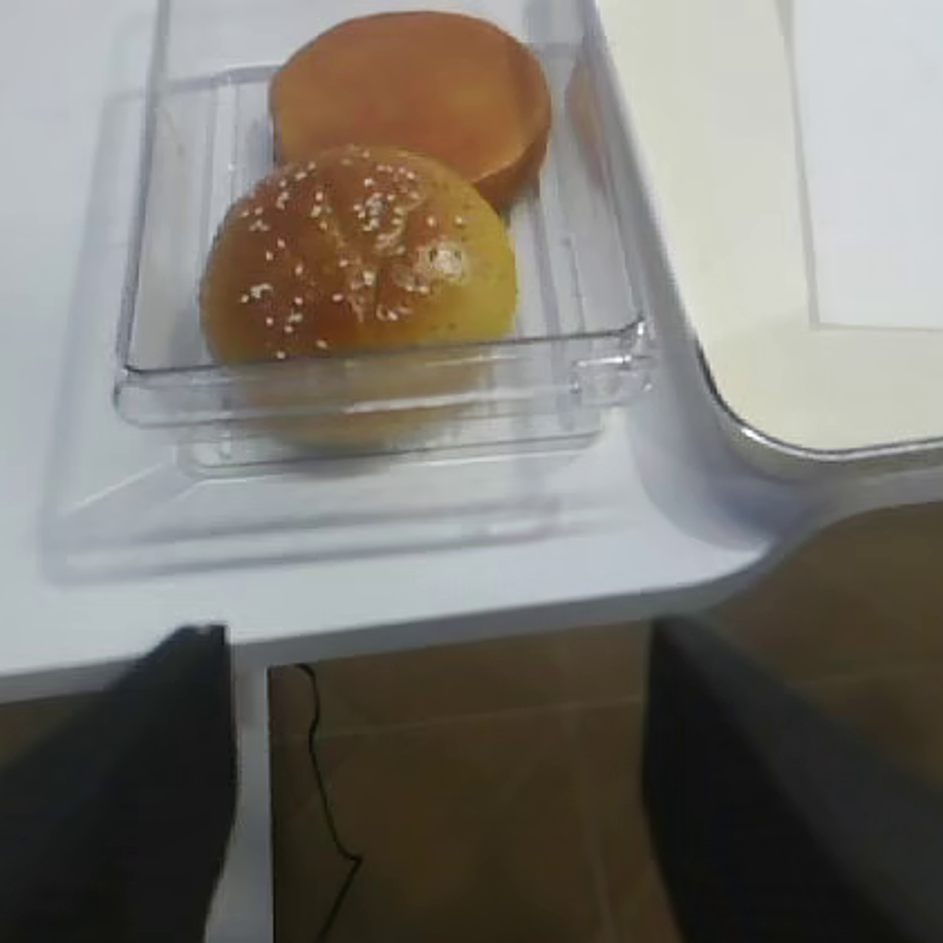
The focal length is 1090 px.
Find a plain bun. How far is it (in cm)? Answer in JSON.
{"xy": [411, 88], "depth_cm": 35.6}
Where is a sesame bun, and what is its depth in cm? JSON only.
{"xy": [361, 254], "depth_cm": 30.0}
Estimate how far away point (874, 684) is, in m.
1.11
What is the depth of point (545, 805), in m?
1.07
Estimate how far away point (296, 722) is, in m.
1.13
